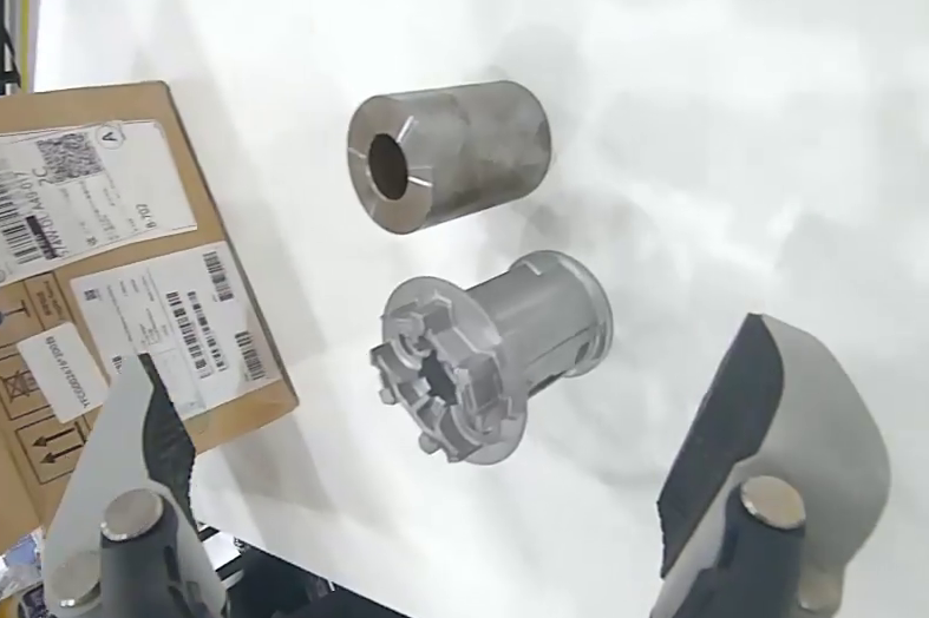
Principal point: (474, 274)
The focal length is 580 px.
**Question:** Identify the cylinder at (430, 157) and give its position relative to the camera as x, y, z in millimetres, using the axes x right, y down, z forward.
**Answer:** [-9, -35, 145]

